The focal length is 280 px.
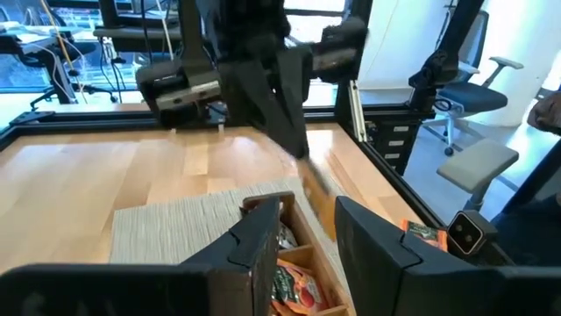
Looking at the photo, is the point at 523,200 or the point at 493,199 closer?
the point at 523,200

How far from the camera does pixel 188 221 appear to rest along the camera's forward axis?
1.366ft

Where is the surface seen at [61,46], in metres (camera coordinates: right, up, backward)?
(-1.344, 0.696, -1.704)

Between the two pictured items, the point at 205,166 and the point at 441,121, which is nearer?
the point at 205,166

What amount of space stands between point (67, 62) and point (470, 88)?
9.550ft

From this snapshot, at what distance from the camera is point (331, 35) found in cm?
22.9

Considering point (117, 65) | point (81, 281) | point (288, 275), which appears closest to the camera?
point (81, 281)

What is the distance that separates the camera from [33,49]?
149.3cm

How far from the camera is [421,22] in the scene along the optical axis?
2940mm

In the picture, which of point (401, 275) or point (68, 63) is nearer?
point (401, 275)

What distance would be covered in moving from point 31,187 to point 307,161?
49.8 centimetres

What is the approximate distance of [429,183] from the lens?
181.3cm

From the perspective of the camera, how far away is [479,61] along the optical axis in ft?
7.724

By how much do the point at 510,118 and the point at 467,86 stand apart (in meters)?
0.840

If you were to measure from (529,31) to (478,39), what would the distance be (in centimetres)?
53.4

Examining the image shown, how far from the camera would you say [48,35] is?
1623 millimetres

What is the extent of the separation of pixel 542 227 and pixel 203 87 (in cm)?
84.3

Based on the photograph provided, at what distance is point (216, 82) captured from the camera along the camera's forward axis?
0.220 metres

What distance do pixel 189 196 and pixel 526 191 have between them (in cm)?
87.6

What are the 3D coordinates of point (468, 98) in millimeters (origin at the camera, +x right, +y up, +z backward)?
(1355, 453, -2057)

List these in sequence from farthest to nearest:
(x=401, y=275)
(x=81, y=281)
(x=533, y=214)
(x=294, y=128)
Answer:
(x=533, y=214) → (x=294, y=128) → (x=401, y=275) → (x=81, y=281)

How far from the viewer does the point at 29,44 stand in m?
1.464

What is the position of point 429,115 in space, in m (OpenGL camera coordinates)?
(0.409, 0.127, -0.792)
